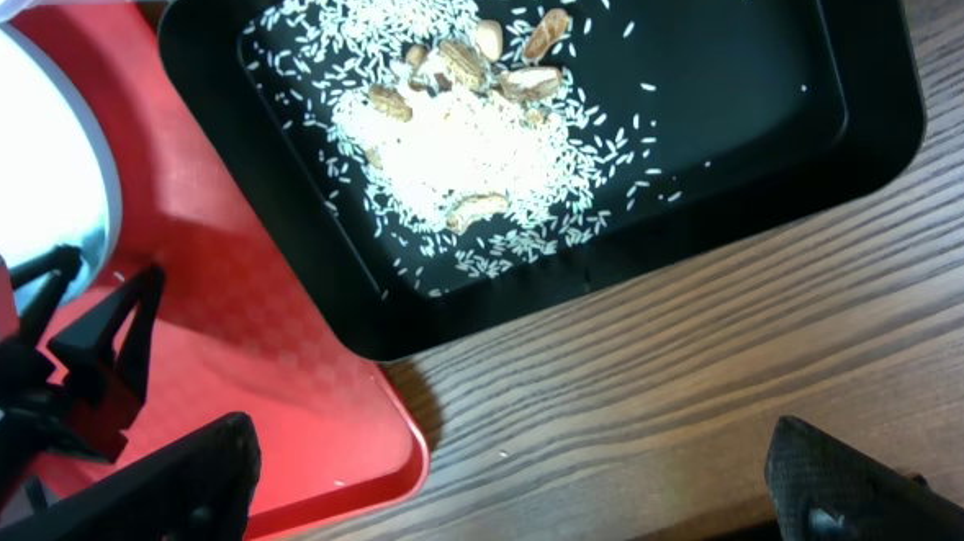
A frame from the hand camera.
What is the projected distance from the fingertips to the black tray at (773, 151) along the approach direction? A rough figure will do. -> Close to 17 cm.
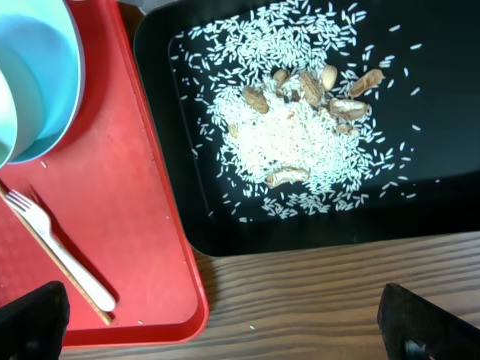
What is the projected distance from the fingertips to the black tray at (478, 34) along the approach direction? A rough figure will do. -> Close to 16 cm.
